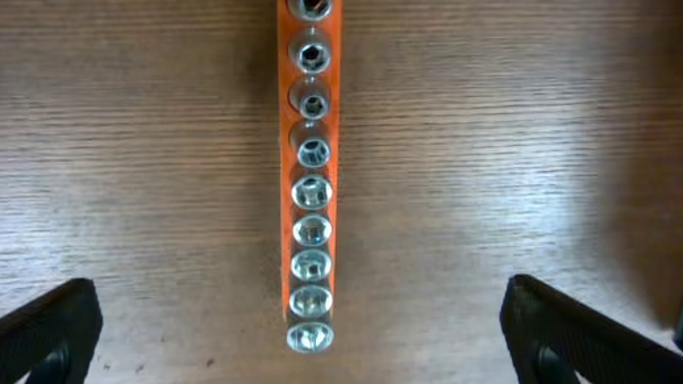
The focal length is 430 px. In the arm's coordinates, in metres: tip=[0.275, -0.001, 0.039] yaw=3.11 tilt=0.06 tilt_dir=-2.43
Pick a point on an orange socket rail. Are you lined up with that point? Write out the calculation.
Orange socket rail: pixel (312, 161)
Spot straight below the gripper: (296, 221)
Gap right in the image ≈ 0.004 m
Gap up in the image ≈ 0.020 m
Image right, in the arm's axes = (cos(yaw), sin(yaw)) = (cos(3.11), sin(3.11)) = (-1.000, 0.032)
Image up, in the arm's axes = (-sin(yaw), cos(yaw)) = (-0.032, -1.000)
Move = gap right × image right + gap up × image up = 0.004 × (-1.000, 0.032) + 0.020 × (-0.032, -1.000) = (-0.005, -0.020) m
Goal = tip + move = (0.275, -0.001) + (-0.005, -0.020) = (0.270, -0.021) m
Length of the move = √((-0.005)² + (-0.020)²) = 0.021 m
Lined up (within 0.02 m)? 0.021 ≥ 0.02, so no
